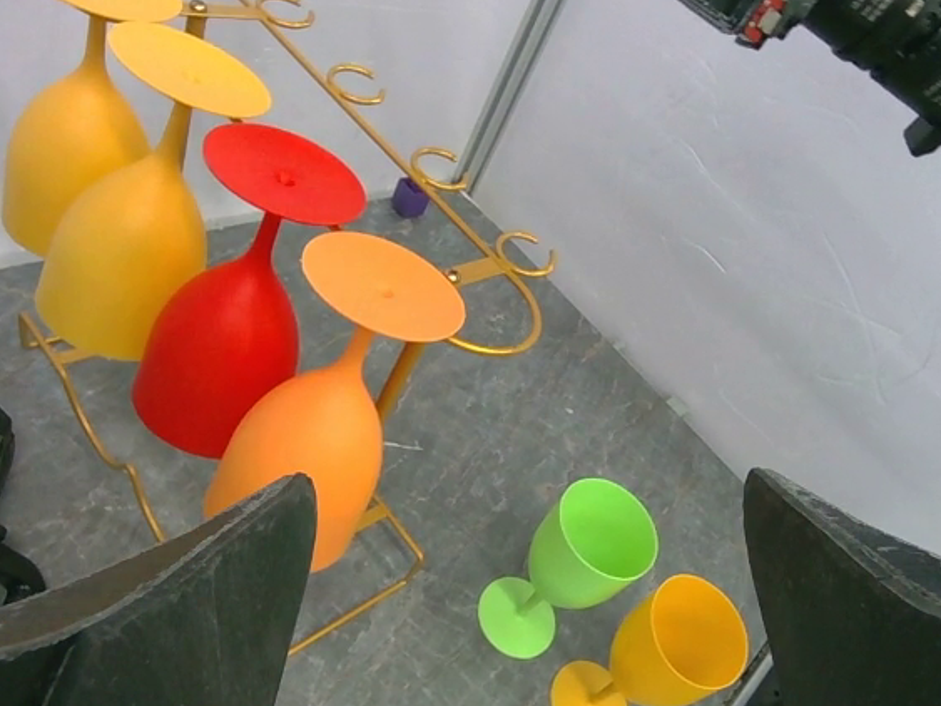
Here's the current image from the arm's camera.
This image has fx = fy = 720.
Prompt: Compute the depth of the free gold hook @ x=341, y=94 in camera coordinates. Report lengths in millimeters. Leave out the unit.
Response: 427

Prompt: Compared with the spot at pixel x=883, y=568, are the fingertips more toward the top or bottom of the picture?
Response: top

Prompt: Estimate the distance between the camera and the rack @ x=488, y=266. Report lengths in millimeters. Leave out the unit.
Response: 385

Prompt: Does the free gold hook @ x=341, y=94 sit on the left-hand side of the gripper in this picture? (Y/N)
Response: Y

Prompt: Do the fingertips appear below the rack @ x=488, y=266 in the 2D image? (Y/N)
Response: Y

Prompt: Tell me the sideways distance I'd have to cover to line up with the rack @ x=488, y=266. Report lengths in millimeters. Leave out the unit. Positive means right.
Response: -25

